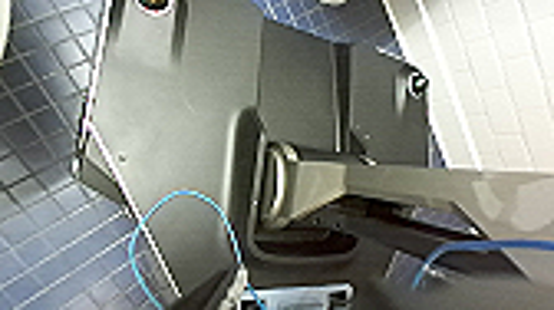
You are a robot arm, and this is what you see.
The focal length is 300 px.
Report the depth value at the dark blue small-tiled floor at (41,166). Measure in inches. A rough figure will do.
Approx. 24 inches.
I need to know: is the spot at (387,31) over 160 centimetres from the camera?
No.
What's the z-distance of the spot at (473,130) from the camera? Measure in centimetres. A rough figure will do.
Approx. 104 centimetres.
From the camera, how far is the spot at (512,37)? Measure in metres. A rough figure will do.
Approx. 0.82 metres.
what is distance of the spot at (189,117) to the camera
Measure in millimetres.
Approx. 425 millimetres.
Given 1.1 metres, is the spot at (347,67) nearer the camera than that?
Yes.
